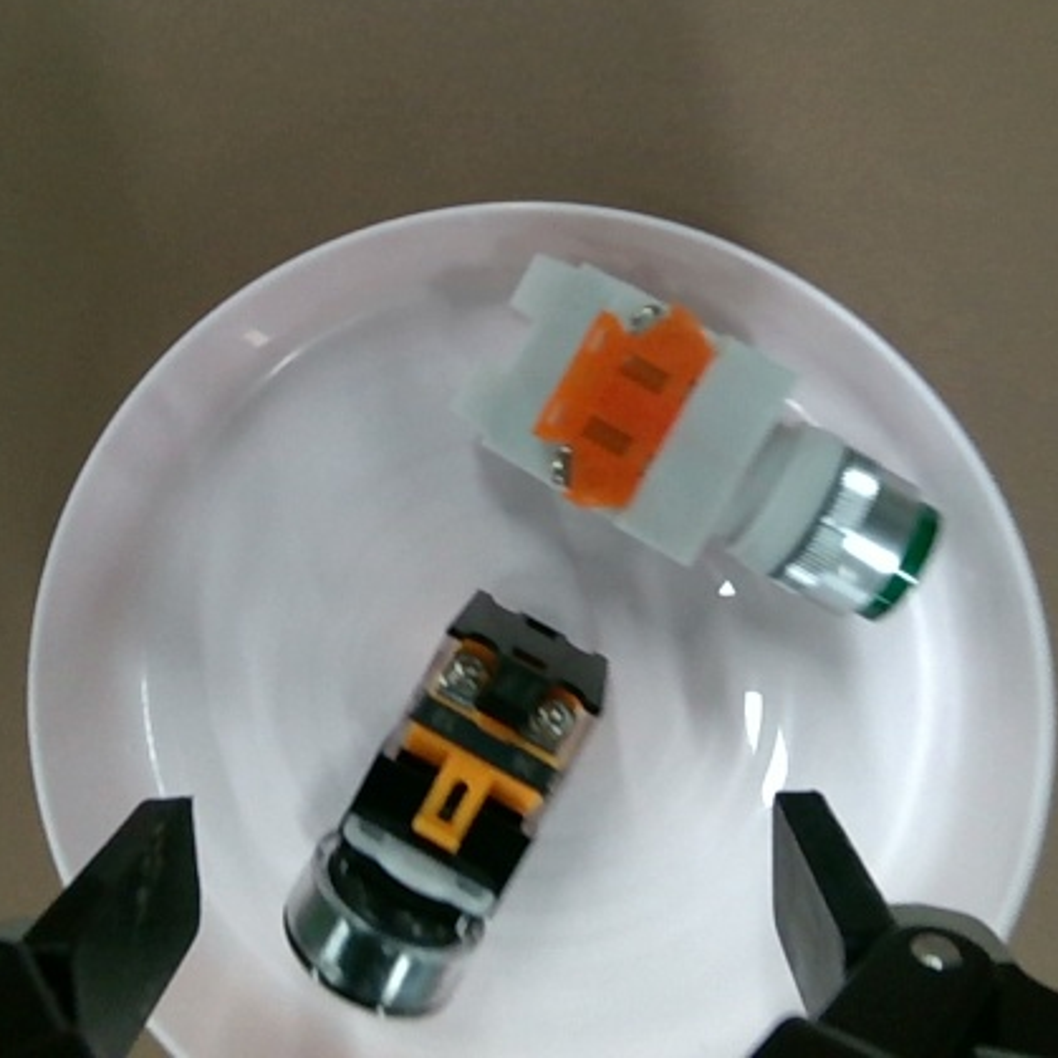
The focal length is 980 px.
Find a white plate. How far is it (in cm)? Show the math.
Pixel: (281, 521)
Endpoints: (34, 631), (1044, 631)
Apparent size = 1044 - 34 = 1010 px
True size ~ 18.0 cm
Depth = focal length * true size / apparent size = 980 * 18.0 / 1010 = 17.5 cm
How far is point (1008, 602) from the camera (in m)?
0.171
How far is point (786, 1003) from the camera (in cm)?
18.7
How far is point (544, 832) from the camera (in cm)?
19.3
